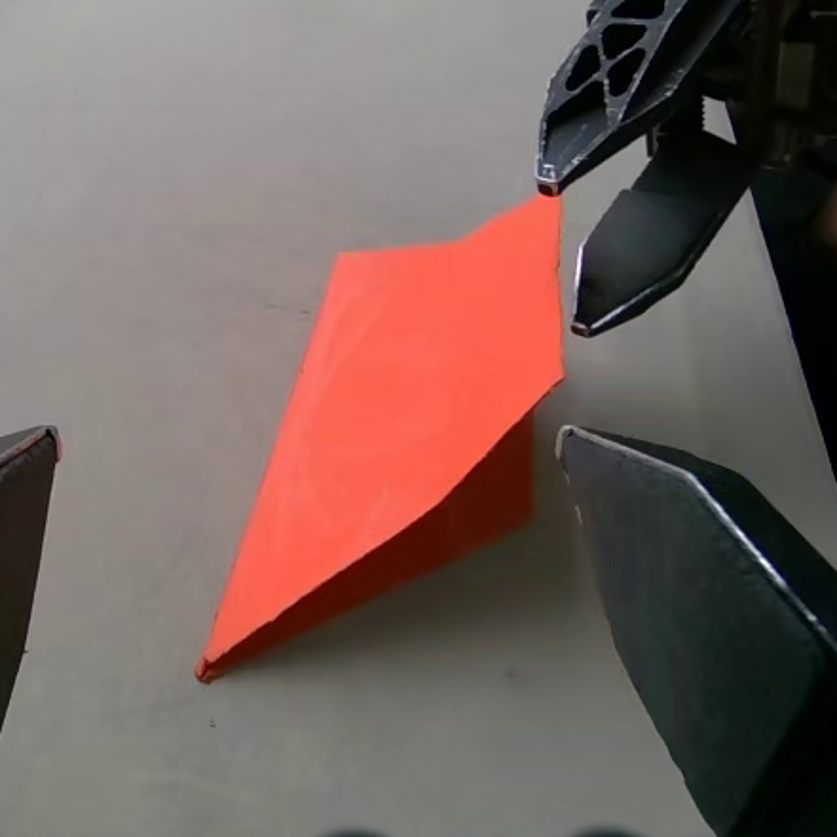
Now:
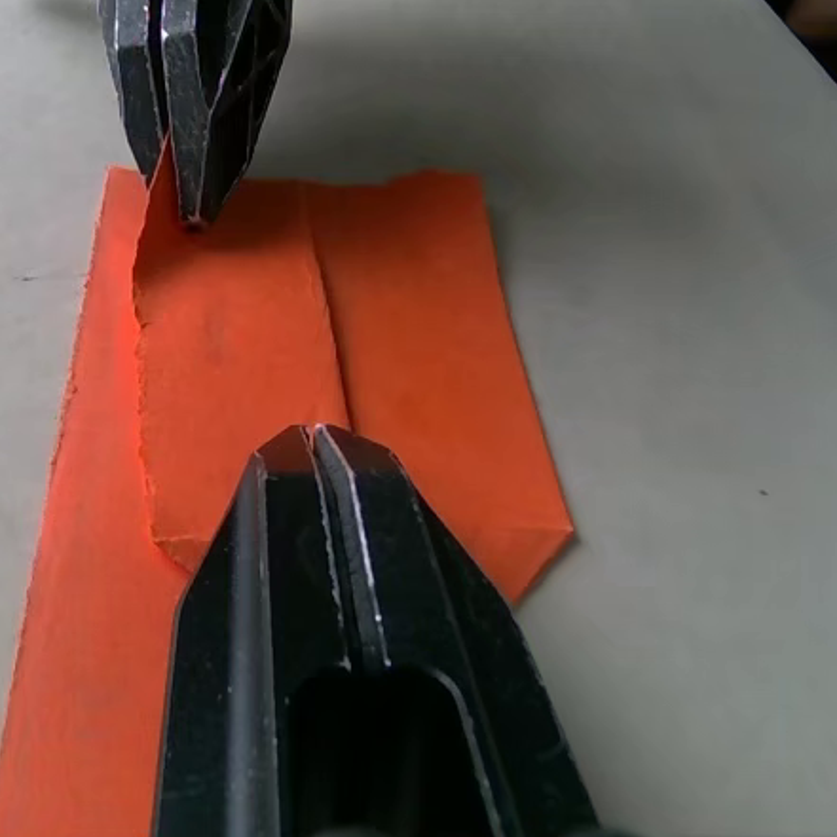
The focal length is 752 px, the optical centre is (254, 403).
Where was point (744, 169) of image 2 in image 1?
[695, 358]
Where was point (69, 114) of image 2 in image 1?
[303, 222]
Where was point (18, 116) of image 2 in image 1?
[273, 216]
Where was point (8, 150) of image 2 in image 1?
[267, 237]
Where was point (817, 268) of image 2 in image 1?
[714, 429]
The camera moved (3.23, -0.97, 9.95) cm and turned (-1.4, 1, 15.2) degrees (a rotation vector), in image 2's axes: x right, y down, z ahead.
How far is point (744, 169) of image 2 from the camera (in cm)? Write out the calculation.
In image 1: (695, 358)
Lens distortion: too large to triangulate
Depth by eye: about 16.3 cm
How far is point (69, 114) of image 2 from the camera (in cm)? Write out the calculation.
In image 1: (303, 222)
Lens distortion: small
With the camera's turn undone = (303, 222) rotated by (1.4, -1, -15.2) degrees = (238, 198)
Disparity in x = 238 - 69 = 169 px
Pixels from centre = 238 - 254 = -16 px
Depth = (focal length * move right - pixels from centre * move ahead) / disparity = (752 * 3.23 - (-16) * 9.95) / 169 = (2428.96 - (-159.2)) / 169 = 2588.16 / 169 = 15.3 cm
